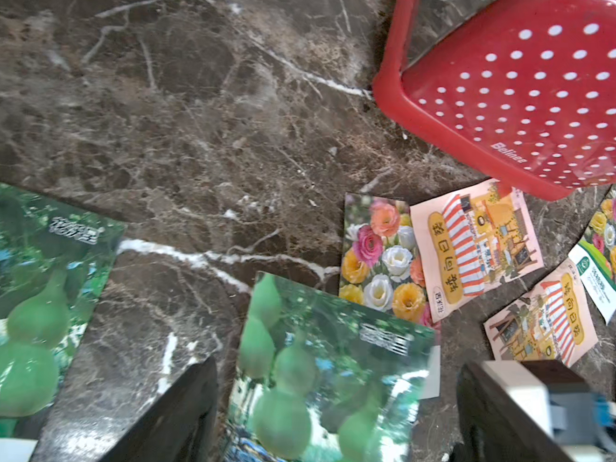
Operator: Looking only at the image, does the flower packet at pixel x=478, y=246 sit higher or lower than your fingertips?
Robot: In the image, the flower packet at pixel x=478, y=246 appears higher than the fingertips.
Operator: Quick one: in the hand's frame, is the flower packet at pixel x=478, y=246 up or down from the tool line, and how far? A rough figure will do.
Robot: The TCP, moving up or down in the gripper frame to center on the flower packet at pixel x=478, y=246, needs to go 0.11 m down.
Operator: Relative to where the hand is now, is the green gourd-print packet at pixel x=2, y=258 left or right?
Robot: That's left.
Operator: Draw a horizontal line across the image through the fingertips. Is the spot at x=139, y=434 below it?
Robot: Yep.
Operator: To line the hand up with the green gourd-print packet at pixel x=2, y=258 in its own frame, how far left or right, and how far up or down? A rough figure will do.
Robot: Shift 0.20 m to the left and 0.03 m down.
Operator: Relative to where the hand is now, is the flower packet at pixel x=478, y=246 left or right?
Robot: That's right.
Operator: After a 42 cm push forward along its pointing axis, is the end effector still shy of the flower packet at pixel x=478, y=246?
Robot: nope
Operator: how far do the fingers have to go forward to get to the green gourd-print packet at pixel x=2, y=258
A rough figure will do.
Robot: It's 0.09 m.
